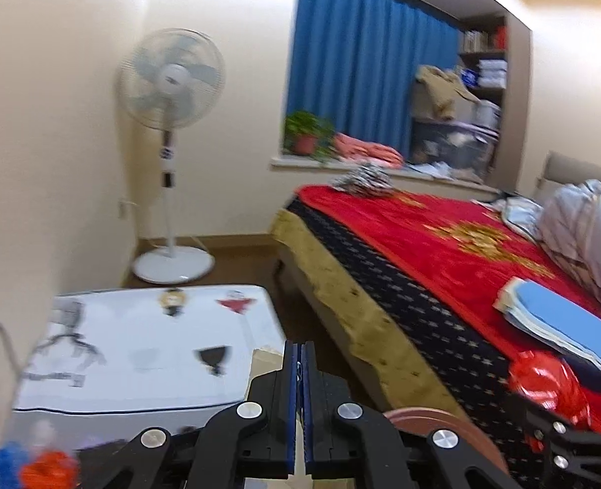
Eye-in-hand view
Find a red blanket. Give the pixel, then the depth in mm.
(449, 246), 669 mm
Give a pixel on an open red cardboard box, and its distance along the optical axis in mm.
open red cardboard box not visible
